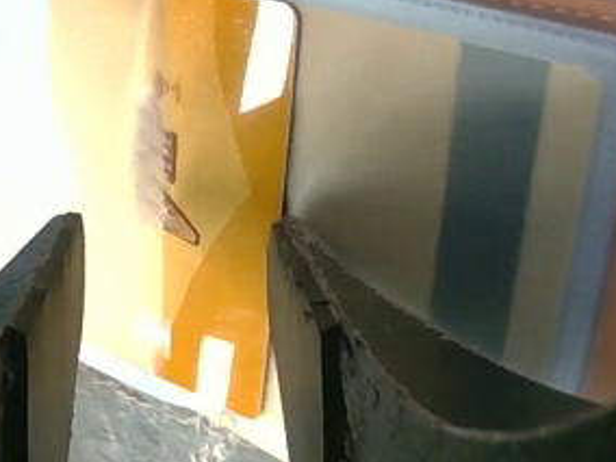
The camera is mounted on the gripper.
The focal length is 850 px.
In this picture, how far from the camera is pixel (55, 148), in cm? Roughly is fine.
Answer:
17 centimeters from the camera.
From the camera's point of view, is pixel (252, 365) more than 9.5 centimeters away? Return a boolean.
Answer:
True
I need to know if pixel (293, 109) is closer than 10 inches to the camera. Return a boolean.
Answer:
True
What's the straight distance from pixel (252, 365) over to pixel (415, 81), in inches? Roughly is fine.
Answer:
Straight line: 3 inches.
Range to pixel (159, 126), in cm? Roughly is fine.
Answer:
16 centimeters from the camera.
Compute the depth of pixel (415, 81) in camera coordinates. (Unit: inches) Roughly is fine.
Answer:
Estimated at 5 inches.
